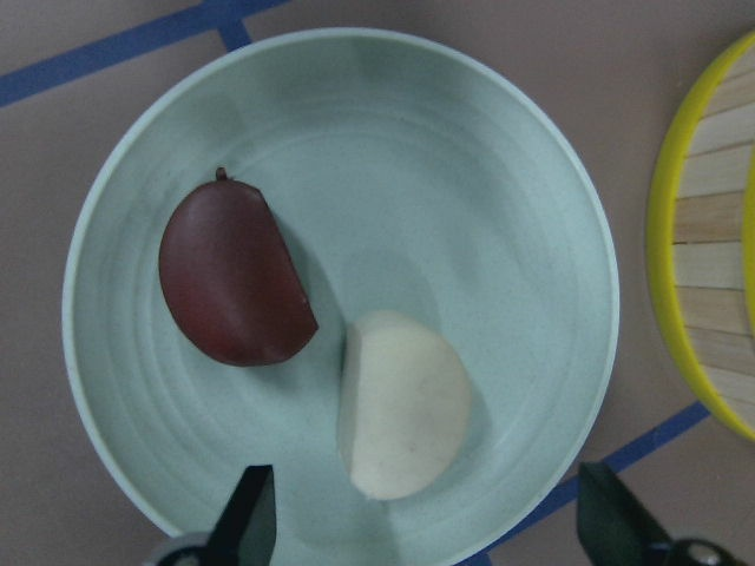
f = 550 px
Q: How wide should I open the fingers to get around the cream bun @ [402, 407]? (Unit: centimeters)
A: 4.8
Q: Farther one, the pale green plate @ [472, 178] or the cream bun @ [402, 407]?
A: pale green plate
